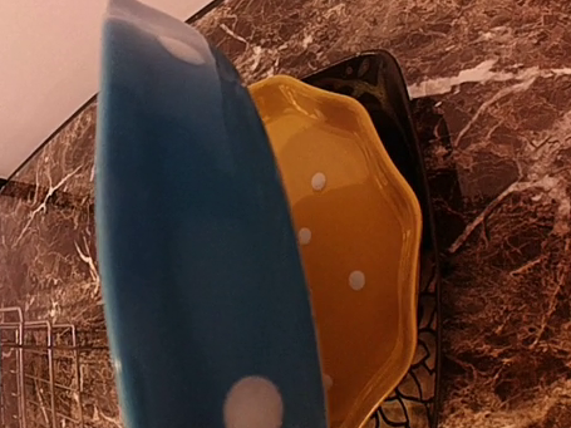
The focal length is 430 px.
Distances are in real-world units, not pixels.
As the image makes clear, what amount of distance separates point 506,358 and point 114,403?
311mm

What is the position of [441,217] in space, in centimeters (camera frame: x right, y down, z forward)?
(6.9, 0.1, 18.2)

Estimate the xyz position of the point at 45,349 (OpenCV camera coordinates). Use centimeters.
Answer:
(-28.6, 16.3, 44.3)

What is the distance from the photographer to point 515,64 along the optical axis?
0.551 ft

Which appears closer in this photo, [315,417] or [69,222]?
[315,417]

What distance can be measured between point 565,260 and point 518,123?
2.39 inches

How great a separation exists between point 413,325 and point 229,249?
0.095 m

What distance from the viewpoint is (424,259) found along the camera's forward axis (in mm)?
159

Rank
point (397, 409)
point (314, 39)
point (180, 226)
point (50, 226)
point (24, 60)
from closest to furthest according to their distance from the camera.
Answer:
point (180, 226)
point (397, 409)
point (314, 39)
point (24, 60)
point (50, 226)

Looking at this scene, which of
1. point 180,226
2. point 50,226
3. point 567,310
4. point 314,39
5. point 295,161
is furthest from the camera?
point 50,226

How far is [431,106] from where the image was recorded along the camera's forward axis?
194 mm

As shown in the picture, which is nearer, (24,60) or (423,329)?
(423,329)

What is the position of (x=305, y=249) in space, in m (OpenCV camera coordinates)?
(0.009, 0.016, 0.190)

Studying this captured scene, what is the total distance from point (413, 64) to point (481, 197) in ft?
0.253

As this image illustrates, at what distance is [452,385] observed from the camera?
0.164 metres

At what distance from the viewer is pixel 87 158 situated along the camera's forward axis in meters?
0.435

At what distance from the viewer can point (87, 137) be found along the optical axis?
0.448 m

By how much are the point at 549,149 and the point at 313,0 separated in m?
0.175

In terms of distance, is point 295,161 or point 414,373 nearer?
point 414,373

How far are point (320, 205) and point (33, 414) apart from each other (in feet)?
1.686

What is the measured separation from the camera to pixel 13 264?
583 millimetres

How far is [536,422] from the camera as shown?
5.39 inches

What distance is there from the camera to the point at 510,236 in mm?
161
